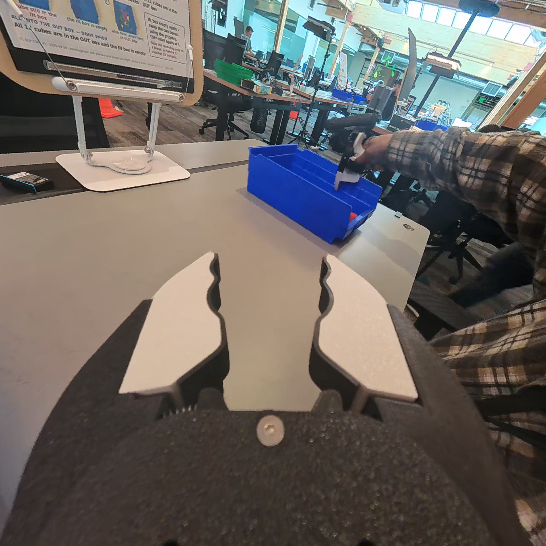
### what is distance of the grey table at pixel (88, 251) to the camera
32.9 centimeters

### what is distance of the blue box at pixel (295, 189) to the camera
50.3 centimeters

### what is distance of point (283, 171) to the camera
49.9 centimeters

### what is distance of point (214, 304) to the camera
9.5 centimeters

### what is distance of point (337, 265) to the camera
11.4 centimeters

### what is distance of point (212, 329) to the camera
7.8 centimeters

